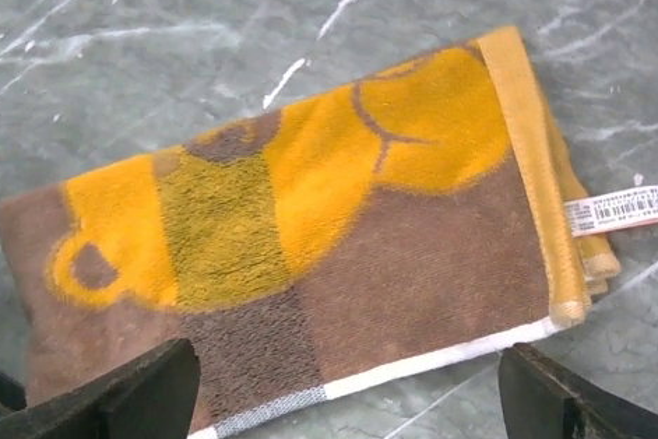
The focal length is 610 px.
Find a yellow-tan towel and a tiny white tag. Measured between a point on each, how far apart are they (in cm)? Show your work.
Yellow-tan towel: at (335, 241), depth ≈ 24.0 cm
Tiny white tag: at (640, 206), depth ≈ 23.6 cm
Offset across the image ≈ 12.0 cm
Depth offset = 24.0 - 23.6 = 0.4 cm
Distance = √(offset across the image² + depth offset²) = √(12.0² + 0.4²) = 12.0 cm
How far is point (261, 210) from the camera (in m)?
0.250
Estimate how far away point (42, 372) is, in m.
0.253
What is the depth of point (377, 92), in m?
0.254
